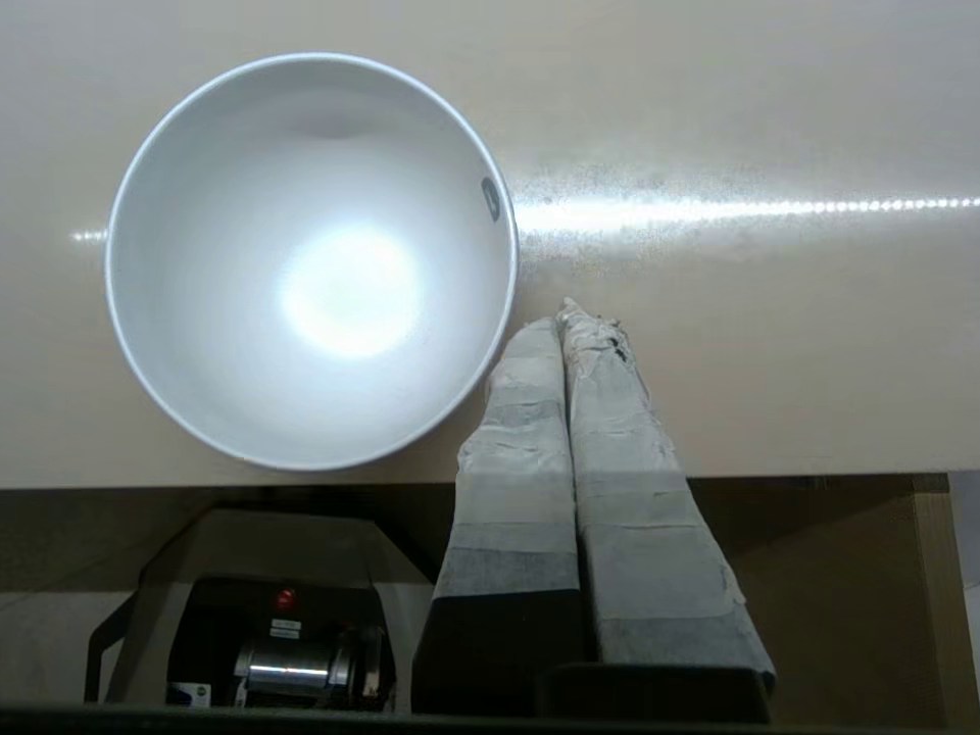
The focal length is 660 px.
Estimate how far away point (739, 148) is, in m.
0.233
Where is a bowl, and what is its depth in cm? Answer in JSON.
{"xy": [312, 238], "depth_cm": 22.9}
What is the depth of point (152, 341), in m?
0.186
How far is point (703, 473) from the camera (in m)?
0.237
